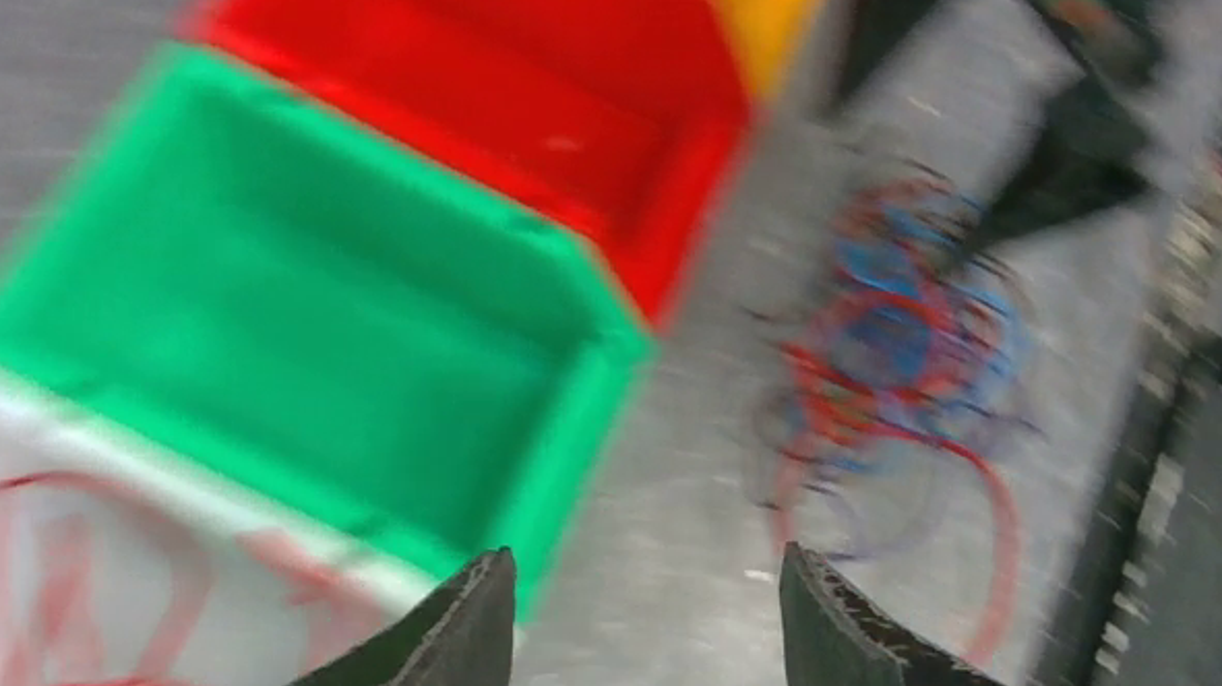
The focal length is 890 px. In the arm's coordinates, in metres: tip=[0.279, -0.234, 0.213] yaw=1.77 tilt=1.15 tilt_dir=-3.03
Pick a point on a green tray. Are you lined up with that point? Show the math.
Green tray: pixel (282, 296)
Going straight down, the gripper lands at: (556, 649)
Error right in the image ≈ -0.110 m
Error up in the image ≈ 0.132 m
Image right, in the arm's axes = (cos(yaw), sin(yaw)) = (cos(1.77), sin(1.77)) = (-0.198, 0.980)
Image up, in the arm's axes = (-sin(yaw), cos(yaw)) = (-0.980, -0.198)
Move = error right × image right + error up × image up = -0.110 × (-0.198, 0.980) + 0.132 × (-0.980, -0.198) = (-0.108, -0.134) m
New position = tip + move = (0.279, -0.234) + (-0.108, -0.134) = (0.171, -0.368) m
Length of the move = √((-0.108)² + (-0.134)²) = 0.172 m
Lined up (within 0.02 m)? 0.172 ≥ 0.02, so no
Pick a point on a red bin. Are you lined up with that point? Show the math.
Red bin: pixel (544, 69)
Going straight down, the gripper lands at: (556, 649)
Error right in the image ≈ -0.012 m
Error up in the image ≈ 0.251 m
Image right, in the arm's axes = (cos(yaw), sin(yaw)) = (cos(1.77), sin(1.77)) = (-0.198, 0.980)
Image up, in the arm's axes = (-sin(yaw), cos(yaw)) = (-0.980, -0.198)
Move = error right × image right + error up × image up = -0.012 × (-0.198, 0.980) + 0.251 × (-0.980, -0.198) = (-0.244, -0.061) m
New position = tip + move = (0.279, -0.234) + (-0.244, -0.061) = (0.035, -0.295) m
Length of the move = √((-0.244)² + (-0.061)²) = 0.252 m
Lined up (within 0.02 m)? 0.252 ≥ 0.02, so no
